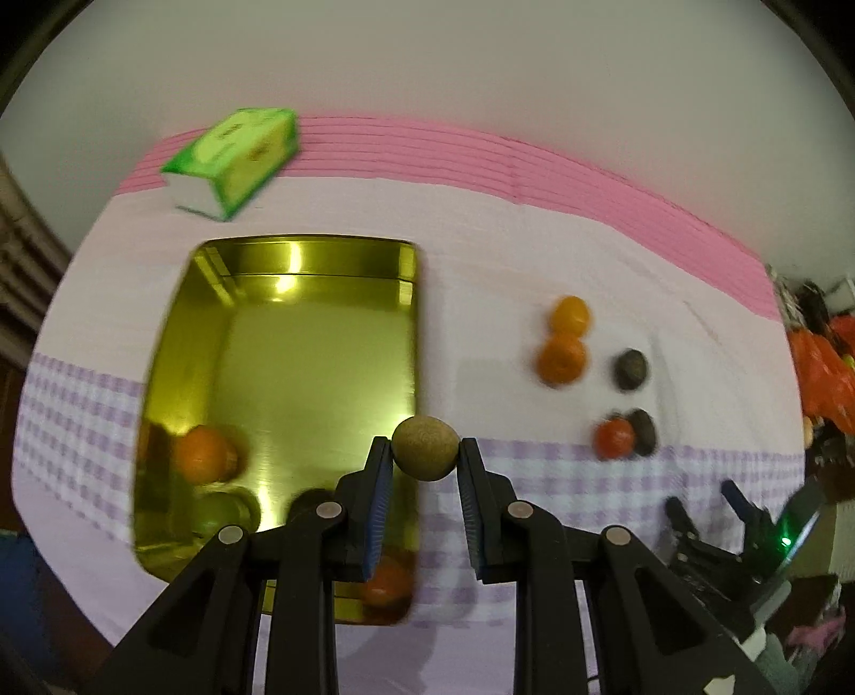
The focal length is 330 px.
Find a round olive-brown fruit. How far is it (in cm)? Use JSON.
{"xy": [426, 445], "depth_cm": 11.4}
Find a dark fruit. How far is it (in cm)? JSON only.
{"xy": [630, 368], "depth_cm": 23.4}
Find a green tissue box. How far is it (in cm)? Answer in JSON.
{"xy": [218, 172], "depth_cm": 21.3}
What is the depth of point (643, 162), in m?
0.34
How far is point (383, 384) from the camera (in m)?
0.22
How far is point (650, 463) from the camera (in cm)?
22.8
